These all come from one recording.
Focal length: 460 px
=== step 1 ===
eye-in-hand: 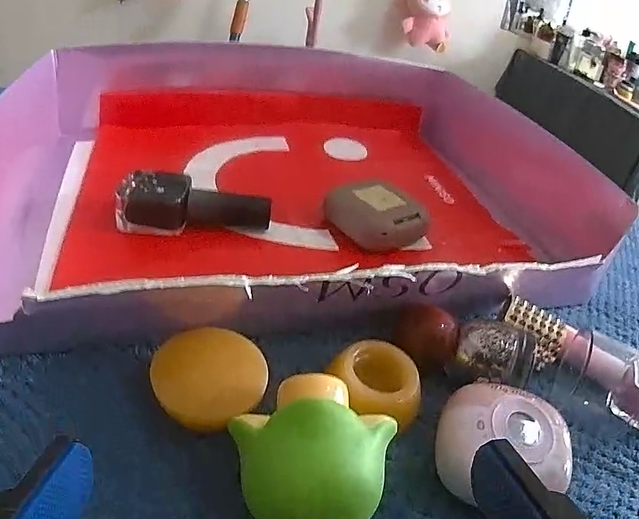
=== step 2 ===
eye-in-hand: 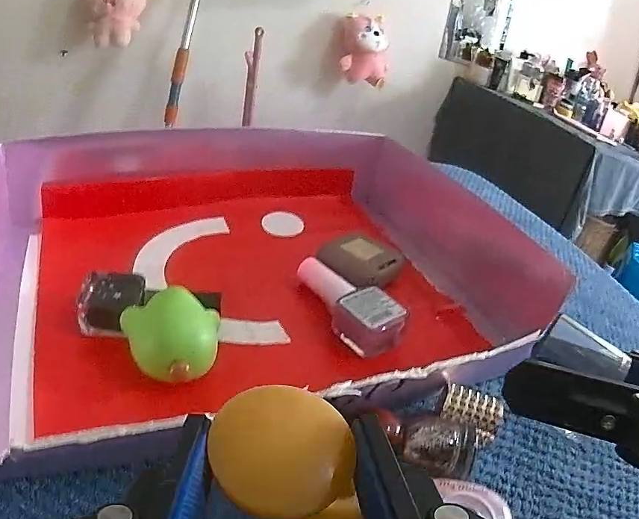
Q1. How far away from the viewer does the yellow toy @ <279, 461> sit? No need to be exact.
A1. 10 centimeters

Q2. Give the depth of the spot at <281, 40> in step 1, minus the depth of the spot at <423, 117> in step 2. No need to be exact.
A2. -36 centimeters

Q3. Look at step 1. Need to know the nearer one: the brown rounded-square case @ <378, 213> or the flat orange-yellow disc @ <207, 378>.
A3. The flat orange-yellow disc

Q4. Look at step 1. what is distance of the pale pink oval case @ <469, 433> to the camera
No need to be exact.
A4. 13 centimeters

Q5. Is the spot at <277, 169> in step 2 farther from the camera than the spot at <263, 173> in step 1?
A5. Yes

